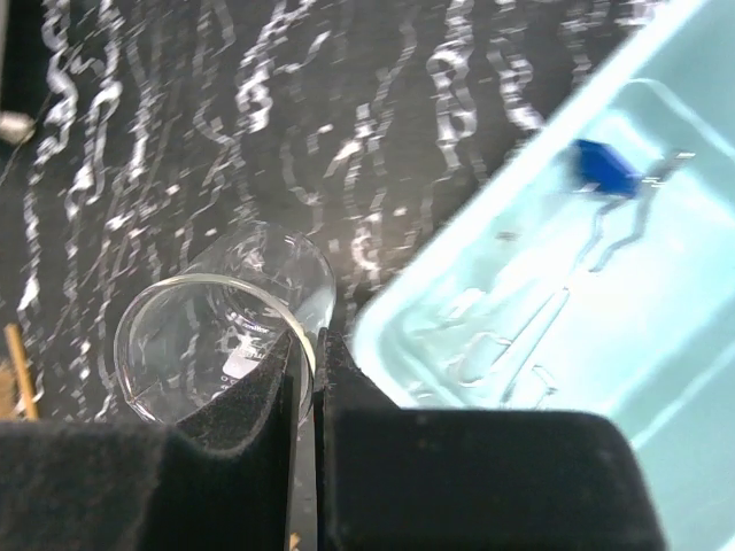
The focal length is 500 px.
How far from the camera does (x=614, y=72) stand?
253 mm

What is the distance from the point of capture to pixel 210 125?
1.331ft

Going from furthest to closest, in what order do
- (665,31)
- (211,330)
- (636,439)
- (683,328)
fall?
(683,328), (636,439), (665,31), (211,330)

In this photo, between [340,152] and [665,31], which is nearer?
[665,31]

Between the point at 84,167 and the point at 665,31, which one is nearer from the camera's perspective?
the point at 665,31

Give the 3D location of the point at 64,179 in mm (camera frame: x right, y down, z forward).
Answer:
(-259, -82, 408)

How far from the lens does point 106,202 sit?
407 millimetres

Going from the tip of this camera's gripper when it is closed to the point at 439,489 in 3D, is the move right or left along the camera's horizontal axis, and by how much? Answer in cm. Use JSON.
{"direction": "right", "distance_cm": 2.2}

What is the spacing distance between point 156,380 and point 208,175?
0.24 meters

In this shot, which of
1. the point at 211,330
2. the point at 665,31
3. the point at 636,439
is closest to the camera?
the point at 211,330

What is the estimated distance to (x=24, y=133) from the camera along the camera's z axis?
394 millimetres

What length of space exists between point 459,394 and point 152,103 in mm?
347

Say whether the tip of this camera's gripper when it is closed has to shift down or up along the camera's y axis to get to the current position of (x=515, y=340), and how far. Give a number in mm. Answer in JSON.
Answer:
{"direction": "down", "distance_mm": 31}

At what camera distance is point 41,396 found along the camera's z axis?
1.331 feet

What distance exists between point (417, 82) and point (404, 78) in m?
0.01

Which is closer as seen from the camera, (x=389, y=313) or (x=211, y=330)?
(x=211, y=330)

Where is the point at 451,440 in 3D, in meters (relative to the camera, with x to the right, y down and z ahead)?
(0.006, 0.011, 0.033)

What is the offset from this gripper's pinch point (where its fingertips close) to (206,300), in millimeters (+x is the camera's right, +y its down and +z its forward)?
(-48, -9, 51)

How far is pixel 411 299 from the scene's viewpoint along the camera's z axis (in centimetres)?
25.5

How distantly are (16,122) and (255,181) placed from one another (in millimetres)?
203

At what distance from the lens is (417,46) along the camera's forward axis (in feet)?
1.32

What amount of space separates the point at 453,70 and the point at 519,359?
0.23m

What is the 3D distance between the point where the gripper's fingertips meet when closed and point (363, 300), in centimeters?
25.2

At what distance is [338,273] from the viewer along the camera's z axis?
40.1cm

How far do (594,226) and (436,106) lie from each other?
0.505ft

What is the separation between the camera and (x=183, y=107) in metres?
0.41

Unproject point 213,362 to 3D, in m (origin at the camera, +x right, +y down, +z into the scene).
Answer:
(-0.066, 0.037, 0.208)
